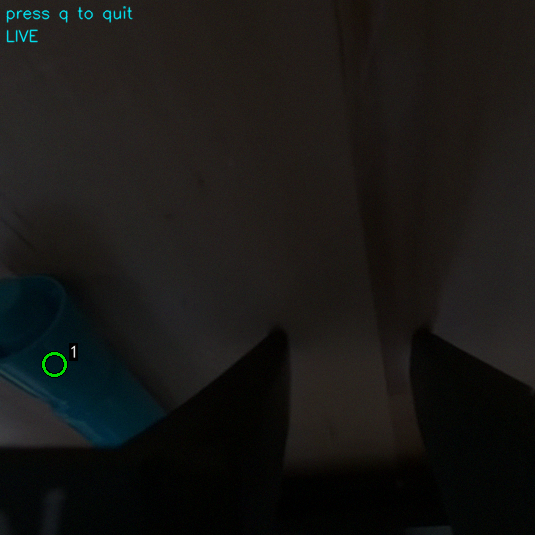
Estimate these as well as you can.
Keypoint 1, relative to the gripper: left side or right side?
left
